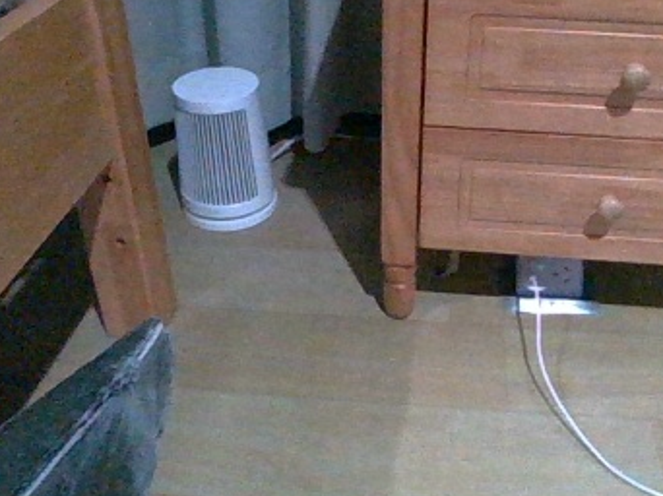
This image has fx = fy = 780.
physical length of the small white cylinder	20 centimetres
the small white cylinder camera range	94 centimetres
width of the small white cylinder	10 centimetres
